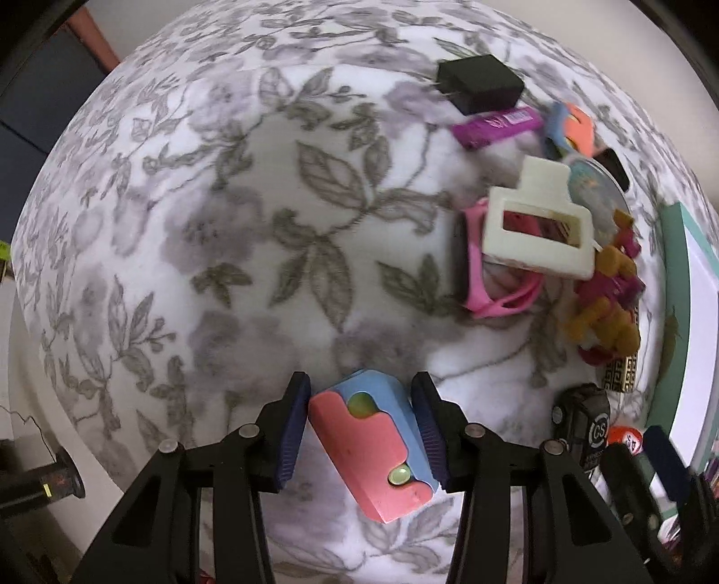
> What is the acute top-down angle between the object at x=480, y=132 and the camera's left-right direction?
About 29 deg
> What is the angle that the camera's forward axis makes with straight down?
About 10 deg
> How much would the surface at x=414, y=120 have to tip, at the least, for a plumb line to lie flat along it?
About 90 deg
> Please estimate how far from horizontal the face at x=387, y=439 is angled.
About 9 deg
